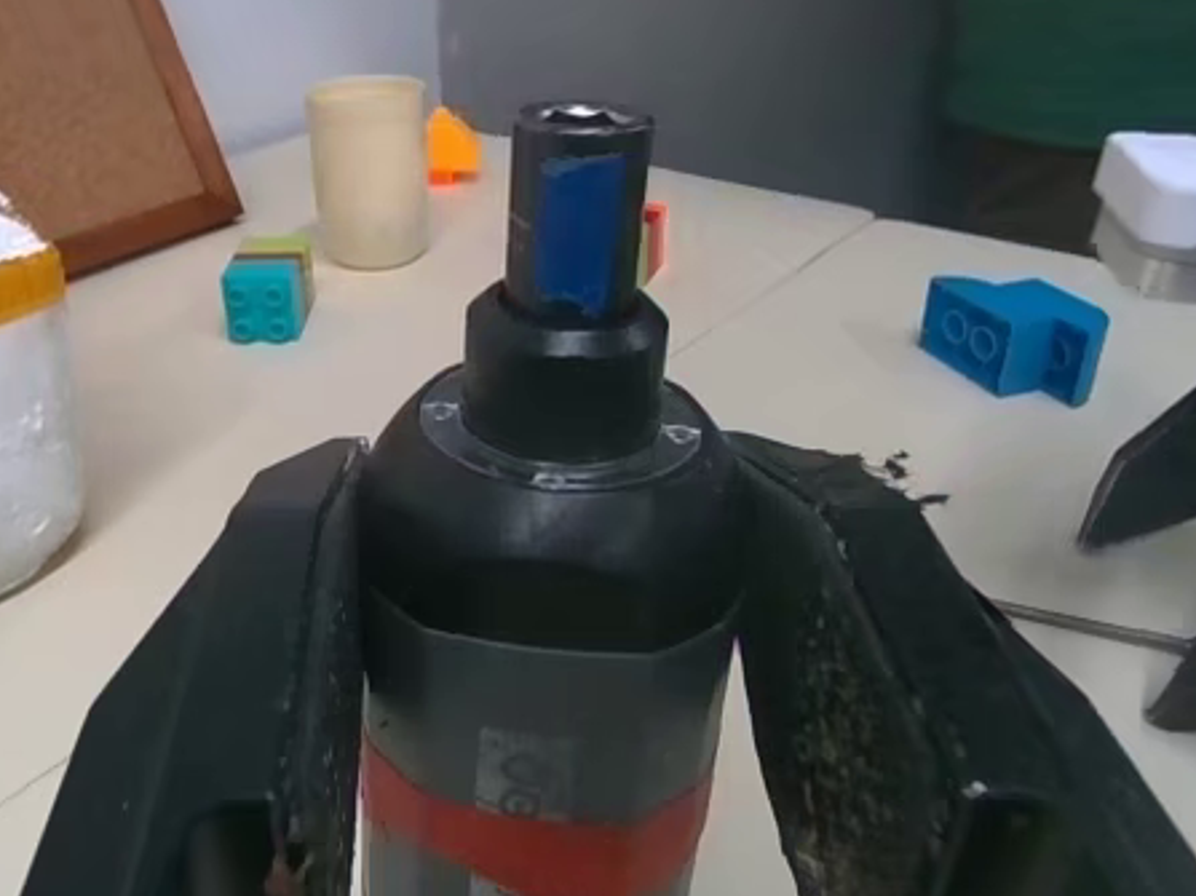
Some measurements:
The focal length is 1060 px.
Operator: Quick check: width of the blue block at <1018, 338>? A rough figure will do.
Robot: 7 centimetres
